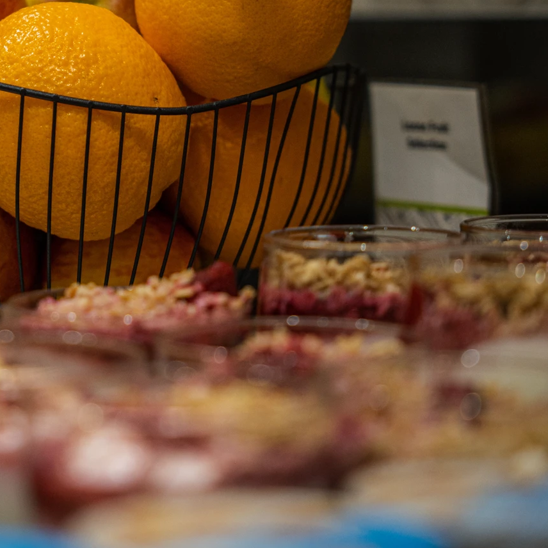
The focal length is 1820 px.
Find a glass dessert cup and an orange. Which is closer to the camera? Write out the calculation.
Glass dessert cup: pixel (182, 438), depth ≈ 44.9 cm
Orange: pixel (73, 167), depth ≈ 63.7 cm
Compare the depths: 44.9 < 63.7
Closer to the camera: glass dessert cup
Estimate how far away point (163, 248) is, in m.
0.675
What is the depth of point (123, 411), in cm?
45.8
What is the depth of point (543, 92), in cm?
76.4
